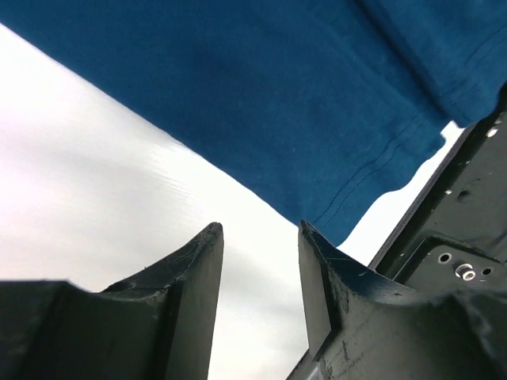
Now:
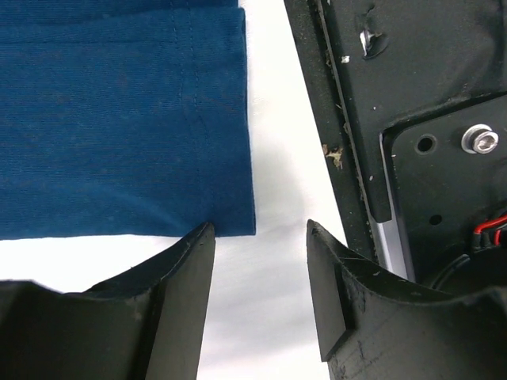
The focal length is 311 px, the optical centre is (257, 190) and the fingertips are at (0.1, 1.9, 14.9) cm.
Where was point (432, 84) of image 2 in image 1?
[466, 230]
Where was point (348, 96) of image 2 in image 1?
[432, 209]
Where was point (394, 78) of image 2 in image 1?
[456, 216]
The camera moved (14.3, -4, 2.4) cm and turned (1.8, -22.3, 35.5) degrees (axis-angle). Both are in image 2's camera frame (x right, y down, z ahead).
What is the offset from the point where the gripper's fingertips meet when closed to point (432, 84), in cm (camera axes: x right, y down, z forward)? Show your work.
In image 1: (466, 230)
Lens distortion: small
With the camera's turn undone = (466, 230) rotated by (-1.8, 22.3, -35.5) degrees = (688, 22)
Disparity in x = 688 - 432 = 256 px
Pixels from centre = 688 - 257 = 431 px
Depth = (focal length * move right - pixels from centre * move ahead) / disparity = (311 * 14.3 - 431 * 2.4) / 256 = (4447.3 - 1034.4) / 256 = 3412.9 / 256 = 13.3 cm
Right of the camera ≈ 7.6 cm
Down from the camera ≈ -4.6 cm
Offset = (right, down, depth) - fingertips = (7.6, -4.6, 13.3) - (0.1, 1.9, 14.9) = (7.5, -6.5, -1.6) cm
If I closed now, would that point be between the fingertips? no
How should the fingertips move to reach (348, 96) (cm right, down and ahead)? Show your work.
In image 1: (432, 209)
Lens distortion: small
With the camera's turn undone = (432, 209) rotated by (-1.8, 22.3, -35.5) degrees = (608, 36)
Disparity in x = 608 - 348 = 260 px
Pixels from centre = 608 - 257 = 351 px
Depth = (focal length * move right - pixels from centre * move ahead) / disparity = (311 * 14.3 - 351 * 2.4) / 260 = (4447.3 - 842.4) / 260 = 3604.9 / 260 = 13.9 cm
Right of the camera = (x - centre x) * depth / focal length = (348 - 257) * 13.9 / 311 = 4.1 cm
Down from the camera = (y - centre y) * depth / focal length = (96 - 190) * 13.9 / 311 = -4.2 cm
Offset = (right, down, depth) - fingertips = (4.1, -4.2, 13.9) - (0.1, 1.9, 14.9) = (4.0, -6.1, -1.0) cm
If I closed now, would that point be between the fingertips? no
